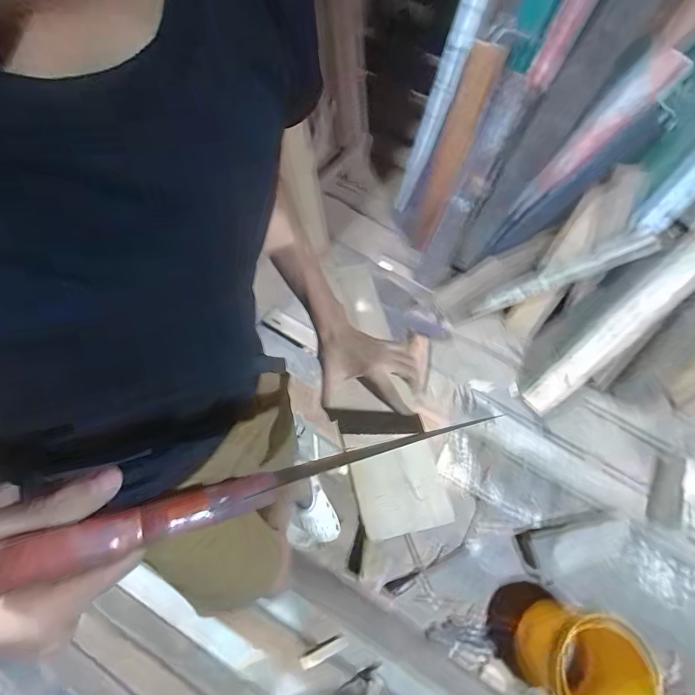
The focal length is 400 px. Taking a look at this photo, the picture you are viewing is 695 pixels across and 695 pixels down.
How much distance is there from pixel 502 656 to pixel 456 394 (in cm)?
80.4

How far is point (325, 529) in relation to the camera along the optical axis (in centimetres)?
114.9

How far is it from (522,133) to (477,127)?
0.495 feet

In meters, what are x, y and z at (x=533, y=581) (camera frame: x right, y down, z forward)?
(0.589, 0.740, 1.255)

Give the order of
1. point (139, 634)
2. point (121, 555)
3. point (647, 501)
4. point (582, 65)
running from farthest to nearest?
point (647, 501) > point (582, 65) > point (139, 634) > point (121, 555)

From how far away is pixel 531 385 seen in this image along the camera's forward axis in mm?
1517

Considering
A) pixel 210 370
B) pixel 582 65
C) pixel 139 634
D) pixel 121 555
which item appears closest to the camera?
pixel 121 555

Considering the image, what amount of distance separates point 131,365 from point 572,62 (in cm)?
150.8

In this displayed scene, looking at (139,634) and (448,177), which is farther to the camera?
(448,177)

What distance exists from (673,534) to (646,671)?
1.470 feet

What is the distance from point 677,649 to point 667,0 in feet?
6.13

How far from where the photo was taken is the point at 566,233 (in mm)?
1440

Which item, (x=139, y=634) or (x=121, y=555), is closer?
(x=121, y=555)

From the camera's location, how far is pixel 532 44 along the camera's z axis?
121.6 centimetres

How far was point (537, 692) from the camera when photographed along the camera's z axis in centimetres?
110.4

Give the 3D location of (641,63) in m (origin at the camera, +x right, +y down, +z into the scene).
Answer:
(0.849, -0.822, 1.146)

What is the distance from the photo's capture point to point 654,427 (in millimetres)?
1466

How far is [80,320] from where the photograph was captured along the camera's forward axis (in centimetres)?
35.3

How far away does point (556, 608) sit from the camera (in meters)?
1.22

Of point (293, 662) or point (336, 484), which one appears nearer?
point (293, 662)

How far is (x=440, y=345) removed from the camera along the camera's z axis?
5.065ft

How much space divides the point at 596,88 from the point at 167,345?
4.835 ft

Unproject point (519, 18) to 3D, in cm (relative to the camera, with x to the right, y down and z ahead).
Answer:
(52.5, -100.4, 120.9)
